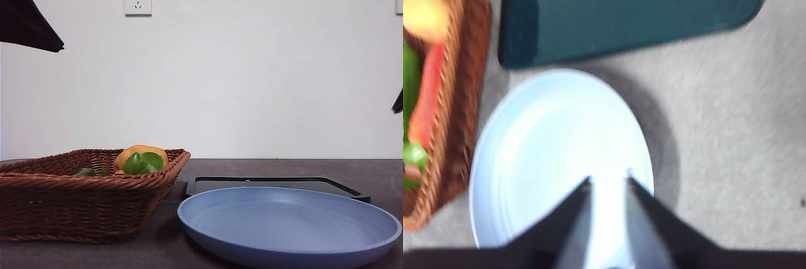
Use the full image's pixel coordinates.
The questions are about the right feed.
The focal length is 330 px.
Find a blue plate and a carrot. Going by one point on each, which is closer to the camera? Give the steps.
Blue plate: pixel (558, 129), depth ≈ 31.4 cm
Carrot: pixel (426, 92), depth ≈ 35.9 cm
Depths: 31.4 < 35.9
Closer: blue plate
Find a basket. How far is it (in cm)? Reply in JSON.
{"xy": [467, 84], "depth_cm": 33.6}
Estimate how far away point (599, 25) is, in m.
0.308
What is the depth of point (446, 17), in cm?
35.8
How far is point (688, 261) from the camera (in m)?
0.063
